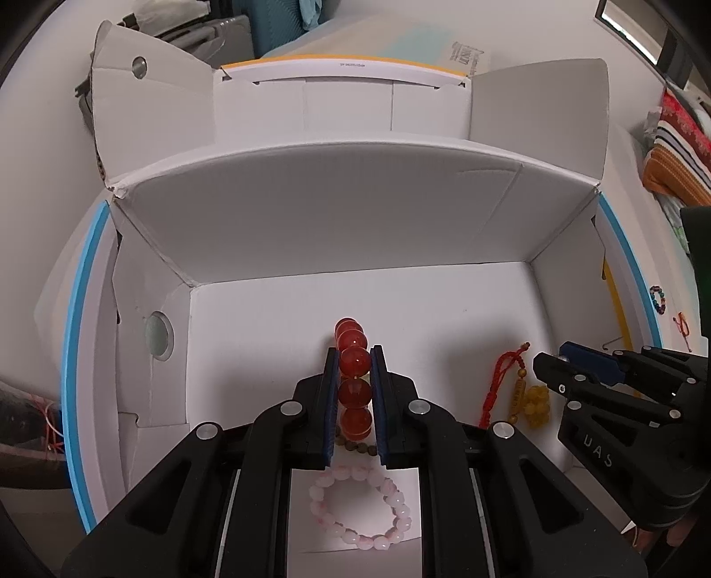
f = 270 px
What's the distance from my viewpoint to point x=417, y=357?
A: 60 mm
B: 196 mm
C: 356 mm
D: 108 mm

B

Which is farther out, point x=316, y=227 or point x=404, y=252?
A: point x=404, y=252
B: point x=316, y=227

A

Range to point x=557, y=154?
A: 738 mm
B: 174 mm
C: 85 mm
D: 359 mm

B

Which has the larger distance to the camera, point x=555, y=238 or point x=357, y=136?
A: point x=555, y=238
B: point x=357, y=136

A

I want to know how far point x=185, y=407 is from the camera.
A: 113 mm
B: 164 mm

B

